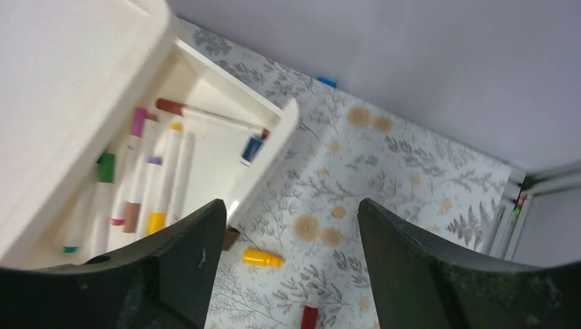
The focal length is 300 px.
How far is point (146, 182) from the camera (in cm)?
30.7
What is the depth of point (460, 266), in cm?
6.1
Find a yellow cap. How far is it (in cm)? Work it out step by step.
Pixel: (262, 258)
Edge pixels: (242, 255), (283, 262)
Apparent span = sqrt((283 - 242)^2 + (262 - 255)^2) = 42 px
Physical span ≈ 6.2 cm
Distance = focal length * physical span / apparent span = 300 * 6.2 / 42 = 44.3 cm
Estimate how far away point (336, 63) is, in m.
0.464
